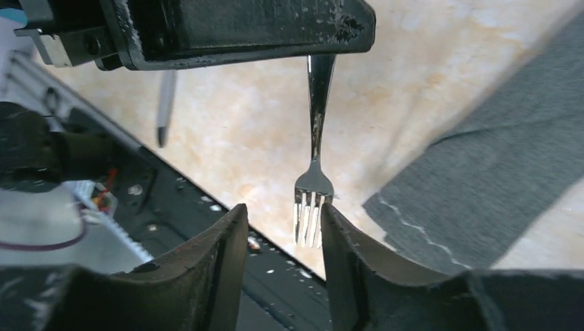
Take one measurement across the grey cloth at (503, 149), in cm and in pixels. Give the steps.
True span ≈ 8.2 cm
Endpoints: (472, 113), (551, 204)
Span in pixels = √((551 - 472)² + (204 - 113)²) = 121 px
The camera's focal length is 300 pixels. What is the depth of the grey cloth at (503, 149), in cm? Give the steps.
Distance from the camera = focal length × true span / span in pixels = 300 × 8.2 / 121 = 20.3 cm
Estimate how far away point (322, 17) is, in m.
0.098
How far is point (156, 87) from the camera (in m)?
0.383
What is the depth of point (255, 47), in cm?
10.5
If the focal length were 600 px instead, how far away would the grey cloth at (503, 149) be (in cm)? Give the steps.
Distance from the camera = focal length × true span / span in pixels = 600 × 8.2 / 121 = 40.7 cm
